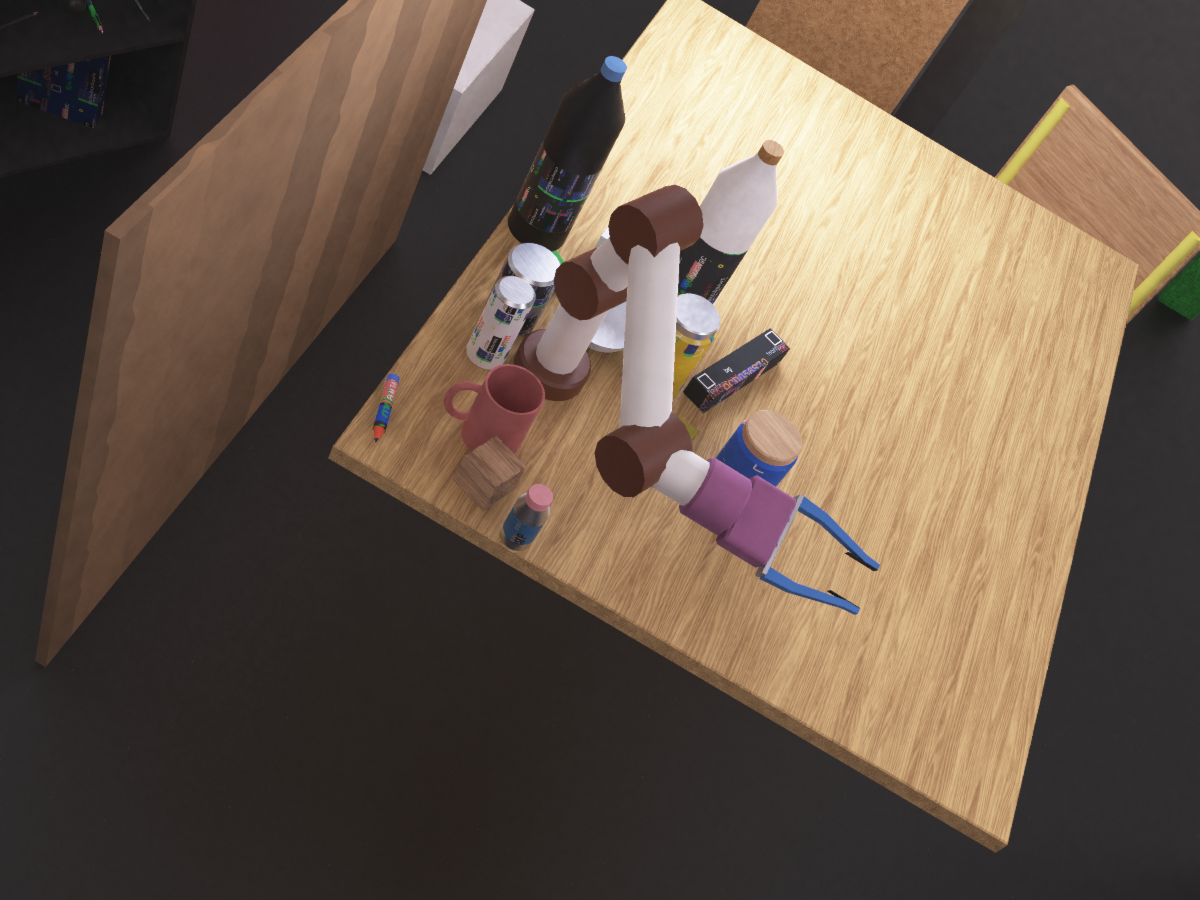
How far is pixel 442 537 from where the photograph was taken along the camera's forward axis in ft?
9.525

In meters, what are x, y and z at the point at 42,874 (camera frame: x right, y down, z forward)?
(-0.848, 0.646, 2.287)

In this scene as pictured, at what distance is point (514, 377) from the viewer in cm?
185.9

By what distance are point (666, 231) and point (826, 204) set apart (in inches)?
30.90

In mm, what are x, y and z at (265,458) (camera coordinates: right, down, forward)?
(-636, 16, 2860)

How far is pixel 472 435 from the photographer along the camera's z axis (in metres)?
1.857

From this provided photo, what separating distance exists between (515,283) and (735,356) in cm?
37.1

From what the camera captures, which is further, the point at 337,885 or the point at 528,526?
the point at 337,885

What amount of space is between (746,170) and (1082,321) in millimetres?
828

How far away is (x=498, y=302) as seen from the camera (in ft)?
6.115

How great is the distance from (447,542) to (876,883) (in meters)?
1.032

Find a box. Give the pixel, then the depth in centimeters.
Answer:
(736,370), 207.5 centimeters

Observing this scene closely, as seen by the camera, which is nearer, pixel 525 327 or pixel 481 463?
pixel 481 463

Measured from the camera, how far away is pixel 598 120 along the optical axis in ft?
6.365

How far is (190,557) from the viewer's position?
2683 mm

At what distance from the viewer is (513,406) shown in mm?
1897

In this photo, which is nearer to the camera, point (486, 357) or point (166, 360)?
point (486, 357)

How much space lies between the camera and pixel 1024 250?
2547 mm
